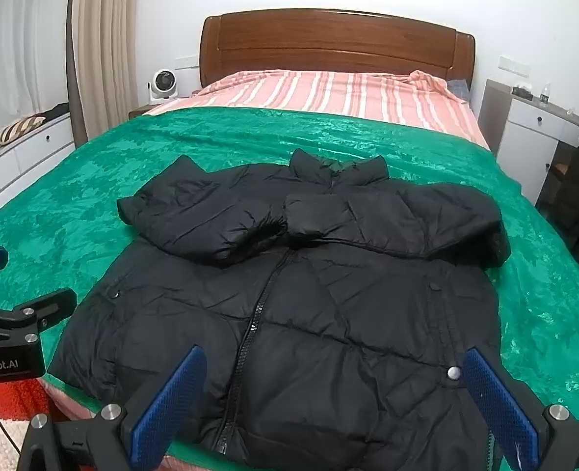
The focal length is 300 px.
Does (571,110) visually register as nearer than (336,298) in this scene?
No

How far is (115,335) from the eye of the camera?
10.94 inches

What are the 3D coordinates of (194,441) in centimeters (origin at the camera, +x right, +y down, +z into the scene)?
(-9.3, 18.2, 22.1)

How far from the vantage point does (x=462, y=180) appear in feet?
2.21

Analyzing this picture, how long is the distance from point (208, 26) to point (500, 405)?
2559 mm

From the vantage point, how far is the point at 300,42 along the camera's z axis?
1.77 meters

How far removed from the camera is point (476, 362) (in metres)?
0.08

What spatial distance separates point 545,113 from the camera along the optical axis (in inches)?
48.03

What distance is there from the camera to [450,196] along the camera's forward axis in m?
0.45

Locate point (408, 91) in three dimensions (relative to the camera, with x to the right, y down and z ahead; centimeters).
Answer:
(68.9, -89.0, 160.4)

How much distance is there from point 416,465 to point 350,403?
3.16 inches

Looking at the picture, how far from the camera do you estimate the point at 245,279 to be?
1.090 feet

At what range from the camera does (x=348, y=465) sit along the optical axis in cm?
19.1

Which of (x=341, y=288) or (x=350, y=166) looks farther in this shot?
(x=350, y=166)

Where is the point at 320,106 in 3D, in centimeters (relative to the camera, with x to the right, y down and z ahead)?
(13.4, -63.2, 139.2)

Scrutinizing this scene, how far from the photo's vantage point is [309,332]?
273mm

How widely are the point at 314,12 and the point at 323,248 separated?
2.00 metres

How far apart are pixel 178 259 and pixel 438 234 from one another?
0.35 metres

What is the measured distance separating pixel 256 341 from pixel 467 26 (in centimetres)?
231.8

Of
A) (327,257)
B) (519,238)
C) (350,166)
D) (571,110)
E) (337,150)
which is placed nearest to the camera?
(327,257)

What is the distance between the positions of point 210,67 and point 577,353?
8.224 ft

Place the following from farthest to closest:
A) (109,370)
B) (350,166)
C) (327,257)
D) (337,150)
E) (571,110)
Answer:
1. (571,110)
2. (337,150)
3. (350,166)
4. (327,257)
5. (109,370)
